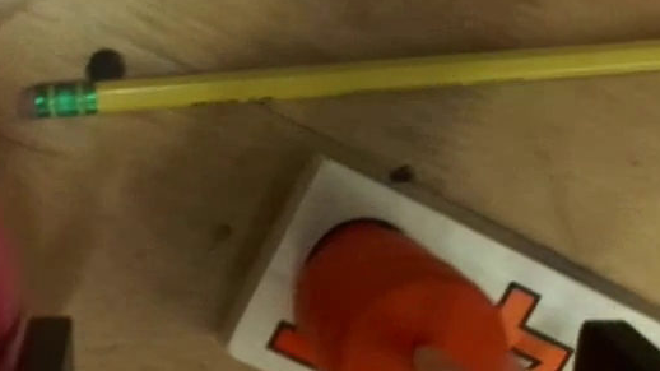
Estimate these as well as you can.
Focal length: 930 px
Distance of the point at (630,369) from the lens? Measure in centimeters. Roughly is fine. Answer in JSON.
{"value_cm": 15}
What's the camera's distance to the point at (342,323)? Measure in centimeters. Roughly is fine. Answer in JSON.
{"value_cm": 19}
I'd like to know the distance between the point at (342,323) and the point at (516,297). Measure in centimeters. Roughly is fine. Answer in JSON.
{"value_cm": 7}
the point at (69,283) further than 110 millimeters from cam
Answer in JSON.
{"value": true}
